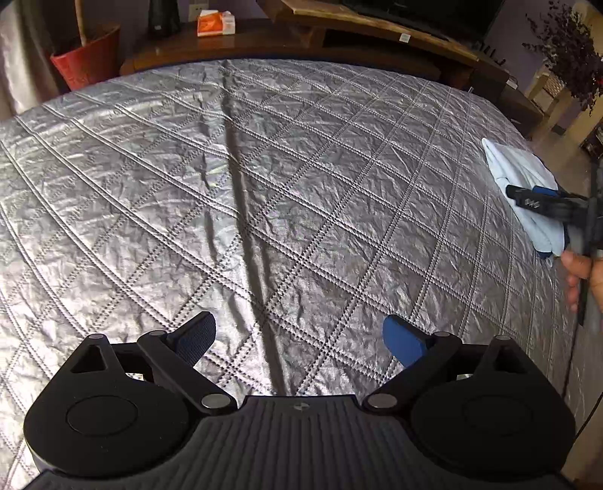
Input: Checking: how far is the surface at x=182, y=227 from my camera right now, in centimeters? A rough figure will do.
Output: around 22 centimeters
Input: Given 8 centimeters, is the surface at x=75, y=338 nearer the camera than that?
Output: no
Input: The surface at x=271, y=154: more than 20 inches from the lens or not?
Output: no
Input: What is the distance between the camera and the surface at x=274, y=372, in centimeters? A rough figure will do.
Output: around 18 centimeters
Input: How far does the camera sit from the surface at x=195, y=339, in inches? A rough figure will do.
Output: around 4 inches
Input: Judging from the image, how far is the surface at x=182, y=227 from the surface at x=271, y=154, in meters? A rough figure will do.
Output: around 0.12 meters
